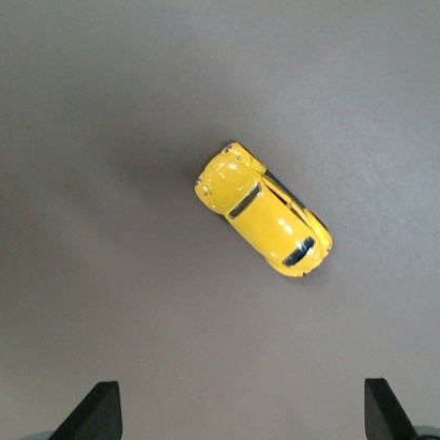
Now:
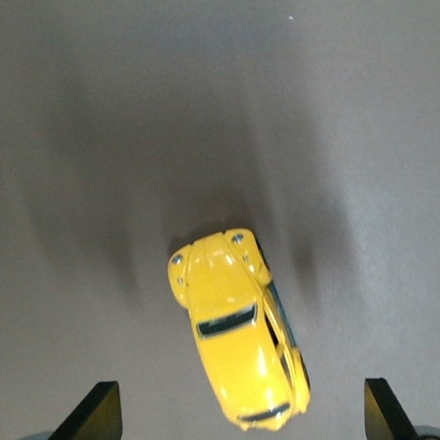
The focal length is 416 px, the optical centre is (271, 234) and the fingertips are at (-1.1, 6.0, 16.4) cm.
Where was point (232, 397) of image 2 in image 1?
[272, 249]
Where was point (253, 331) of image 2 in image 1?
[262, 198]
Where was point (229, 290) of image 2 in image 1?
[238, 183]
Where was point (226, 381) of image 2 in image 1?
[263, 240]
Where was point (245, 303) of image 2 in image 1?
[251, 185]
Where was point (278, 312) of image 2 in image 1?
[280, 187]
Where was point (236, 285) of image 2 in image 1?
[241, 178]
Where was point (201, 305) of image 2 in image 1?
[225, 201]
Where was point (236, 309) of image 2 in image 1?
[247, 192]
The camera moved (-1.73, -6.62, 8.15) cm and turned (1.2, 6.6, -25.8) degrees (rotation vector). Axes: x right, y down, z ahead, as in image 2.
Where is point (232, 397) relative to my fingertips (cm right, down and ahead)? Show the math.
Same point in image 1: (272, 249)
Lens distortion: small
With the camera's turn undone = (272, 249) rotated by (-1.2, -6.6, 25.8) degrees = (217, 246)
Disparity in y = 246 − 397 = -151 px
Pixels from centre = 246 − 234 = 12 px
Depth = (focal length × move down − pixels from centre × move ahead) ÷ disparity = (416 × (-6.62) − 12 × 8.15) ÷ (-151) = (-2753.92 − 97.8) ÷ (-151) = -2851.72 ÷ (-151) = 18.9 cm
Right of the camera = (x − centre x) × depth ÷ focal length = (232 − 271) × 18.9 ÷ 416 = -1.8 cm
Down from the camera = (y − centre y) × depth ÷ focal length = (397 − 234) × 18.9 ÷ 416 = 7.4 cm
From the fingertips = (right, down, depth) − fingertips = (-1.8, 7.4, 18.9) − (-1.1, 6.0, 16.4) = (-0.7, 1.4, 2.5) cm
If I closed now, would that point be between the fingertips? no
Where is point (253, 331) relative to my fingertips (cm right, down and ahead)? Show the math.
Same point in image 1: (262, 198)
Lens distortion: small
With the camera's turn undone = (262, 198) rotated by (-1.2, -6.6, 25.8) degrees = (230, 195)
Disparity in y = 195 − 331 = -136 px
Pixels from centre = 195 − 234 = -39 px
Depth = (focal length × move down − pixels from centre × move ahead) ÷ disparity = (416 × (-6.62) − (-39) × 8.15) ÷ (-136) = (-2753.92 − (-317.85)) ÷ (-136) = -2436.07 ÷ (-136) = 17.9 cm
Right of the camera = (x − centre x) × depth ÷ focal length = (253 − 271) × 17.9 ÷ 416 = -0.8 cm
Down from the camera = (y − centre y) × depth ÷ focal length = (331 − 234) × 17.9 ÷ 416 = 4.2 cm
From the fingertips = (right, down, depth) − fingertips = (-0.8, 4.2, 17.9) − (-1.1, 6.0, 16.4) = (0.3, -1.8, 1.5) cm
If I closed now, would that point be between the fingertips? no
